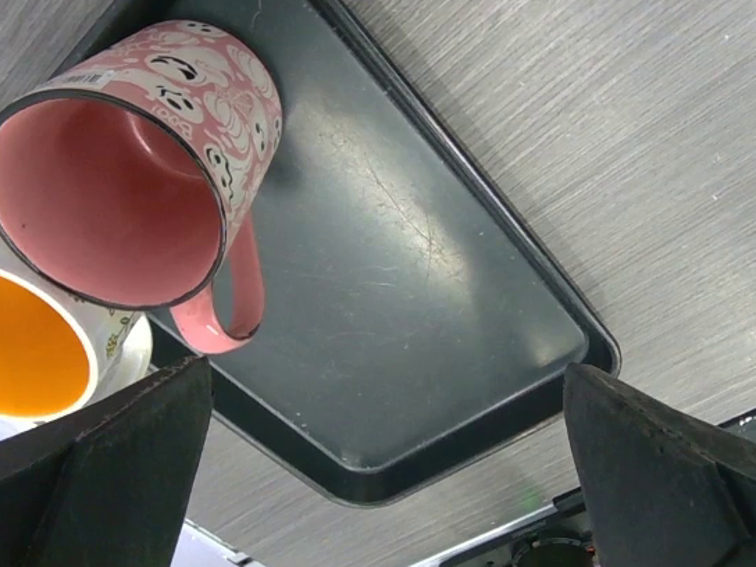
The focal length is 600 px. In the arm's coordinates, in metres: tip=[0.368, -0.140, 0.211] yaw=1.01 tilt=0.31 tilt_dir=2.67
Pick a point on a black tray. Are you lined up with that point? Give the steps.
Black tray: pixel (393, 374)
Where the gripper would land: (401, 128)
Offset right in the image ~ -0.005 m
Offset up in the image ~ -0.173 m
Image right, in the arm's axes = (cos(yaw), sin(yaw)) = (cos(1.01), sin(1.01)) = (0.532, 0.847)
Image up, in the arm's axes = (-sin(yaw), cos(yaw)) = (-0.847, 0.532)
Move = offset right * image right + offset up * image up = -0.005 * (0.532, 0.847) + (-0.173) * (-0.847, 0.532) = (0.144, -0.096) m
Target = tip + move = (0.368, -0.140) + (0.144, -0.096) = (0.512, -0.236) m
Distance to move = sqrt(0.144**2 + (-0.096)**2) = 0.173 m
Lined up (within 0.02 m)? 0.173 >= 0.02, so no
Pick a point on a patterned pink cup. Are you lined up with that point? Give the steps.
Patterned pink cup: pixel (124, 157)
Where the gripper would land: (401, 128)
Offset right in the image ~ -0.140 m
Offset up in the image ~ -0.010 m
Image right, in the arm's axes = (cos(yaw), sin(yaw)) = (cos(1.01), sin(1.01)) = (0.532, 0.847)
Image up, in the arm's axes = (-sin(yaw), cos(yaw)) = (-0.847, 0.532)
Move = offset right * image right + offset up * image up = -0.140 * (0.532, 0.847) + (-0.010) * (-0.847, 0.532) = (-0.066, -0.124) m
Target = tip + move = (0.368, -0.140) + (-0.066, -0.124) = (0.302, -0.264) m
Distance to move = sqrt((-0.066)**2 + (-0.124)**2) = 0.140 m
Lined up (within 0.02 m)? 0.140 >= 0.02, so no
